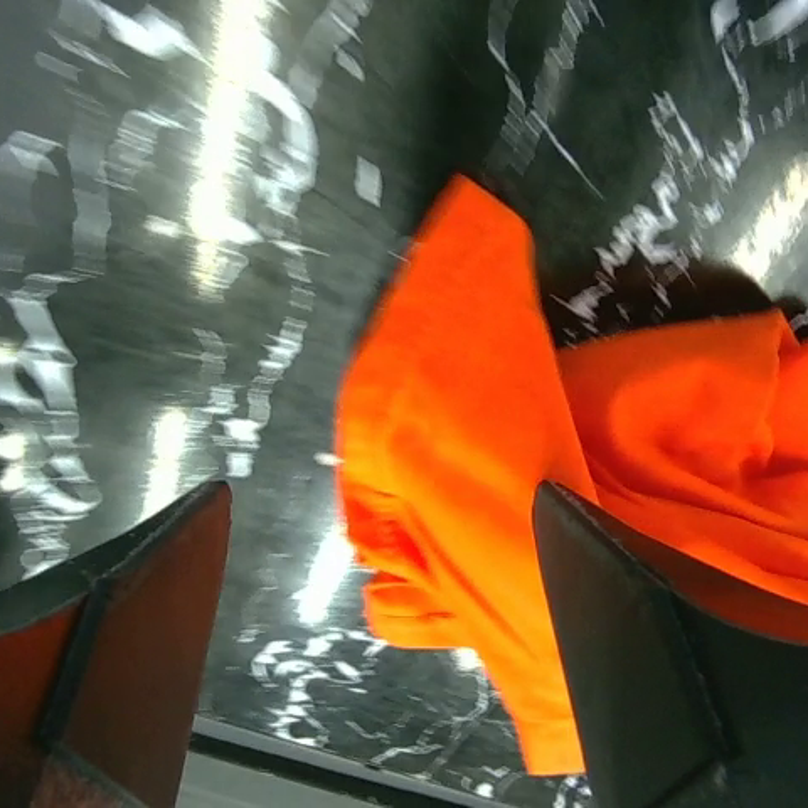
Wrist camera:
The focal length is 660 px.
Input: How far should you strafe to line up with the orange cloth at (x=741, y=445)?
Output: 9.5 centimetres to the right.
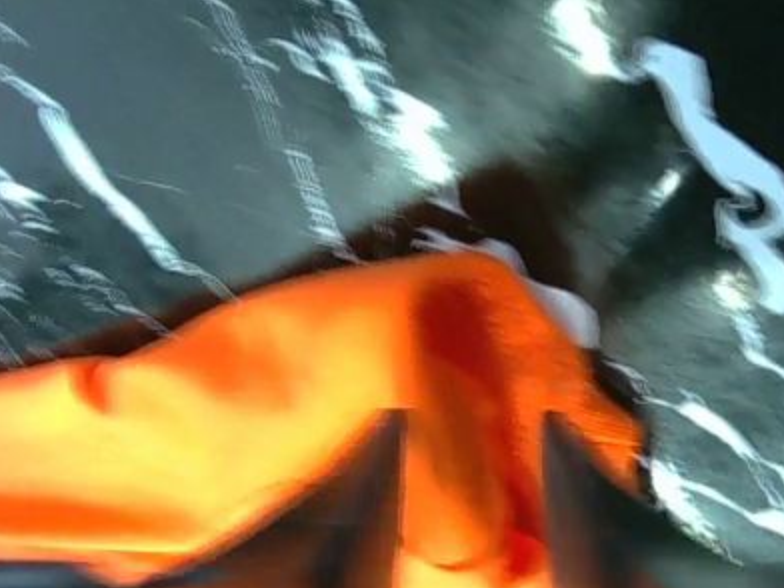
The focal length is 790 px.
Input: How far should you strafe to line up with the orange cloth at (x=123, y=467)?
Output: 11.5 centimetres to the left.
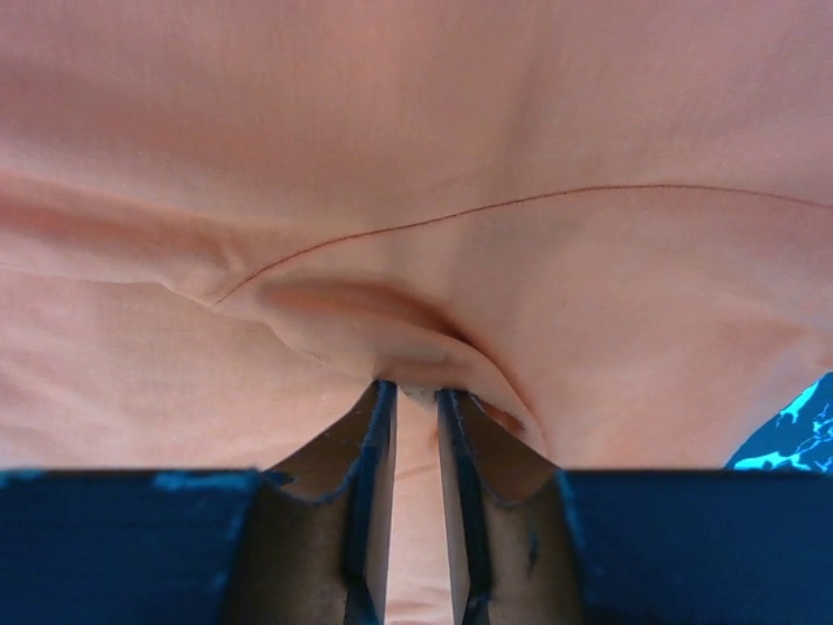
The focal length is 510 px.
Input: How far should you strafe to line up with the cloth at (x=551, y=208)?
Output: 3.2 centimetres to the right.
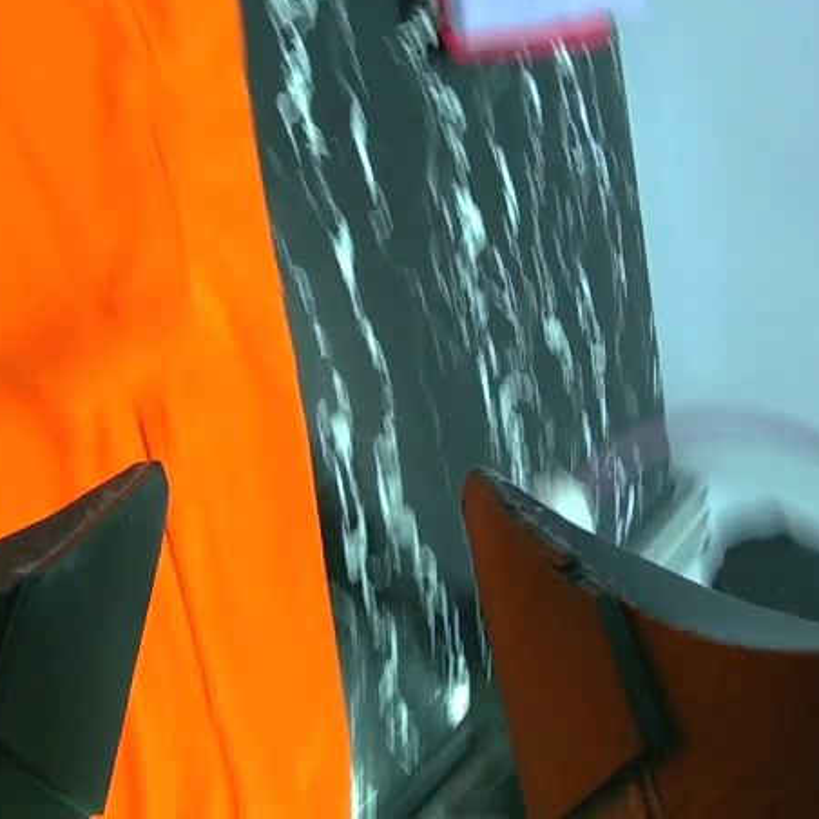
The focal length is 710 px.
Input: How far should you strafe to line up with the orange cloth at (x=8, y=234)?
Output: 12.7 centimetres to the left.
